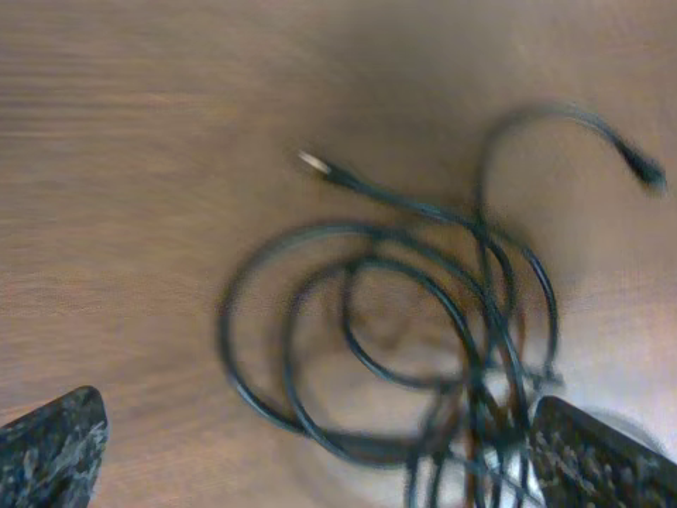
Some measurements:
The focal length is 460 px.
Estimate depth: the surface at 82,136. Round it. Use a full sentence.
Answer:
The camera sees the surface at 82,136 at a depth of 0.25 m.
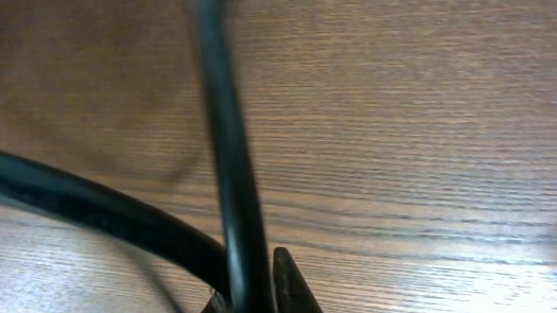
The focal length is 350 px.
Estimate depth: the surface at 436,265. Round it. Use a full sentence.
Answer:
The camera sees the surface at 436,265 at a depth of 0.17 m.
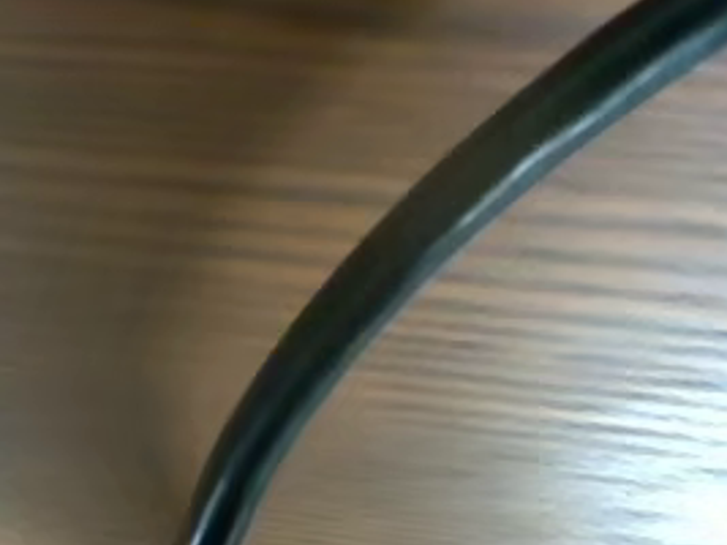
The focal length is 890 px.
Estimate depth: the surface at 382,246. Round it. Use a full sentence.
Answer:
The camera sees the surface at 382,246 at a depth of 0.09 m.
